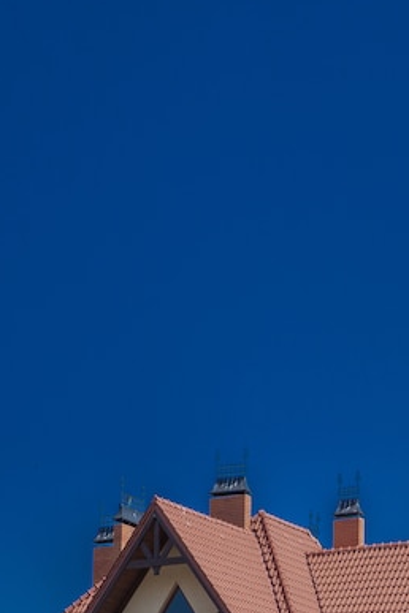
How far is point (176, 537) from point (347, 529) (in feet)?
24.6

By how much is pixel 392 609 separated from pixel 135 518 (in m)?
7.46

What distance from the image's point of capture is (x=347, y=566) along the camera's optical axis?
35.8 meters

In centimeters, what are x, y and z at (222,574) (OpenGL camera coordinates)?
(35, -509, -3258)

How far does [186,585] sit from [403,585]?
441 centimetres

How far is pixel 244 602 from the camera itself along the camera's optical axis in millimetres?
32373

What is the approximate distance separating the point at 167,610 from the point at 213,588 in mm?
2091

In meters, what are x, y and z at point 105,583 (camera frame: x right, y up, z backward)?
(-1.91, -5.36, -33.12)

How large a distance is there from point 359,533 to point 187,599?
665 centimetres

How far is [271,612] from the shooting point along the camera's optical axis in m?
33.1

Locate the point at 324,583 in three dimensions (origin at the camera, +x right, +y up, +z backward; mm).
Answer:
(2483, -5753, -35596)

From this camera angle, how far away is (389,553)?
116 ft

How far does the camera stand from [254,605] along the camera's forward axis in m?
32.6

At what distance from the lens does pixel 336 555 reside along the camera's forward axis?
36305mm

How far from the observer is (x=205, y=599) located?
3296cm

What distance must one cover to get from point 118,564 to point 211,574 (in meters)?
2.02

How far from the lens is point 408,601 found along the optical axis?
33695 millimetres

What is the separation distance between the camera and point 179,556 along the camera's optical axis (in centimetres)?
3290
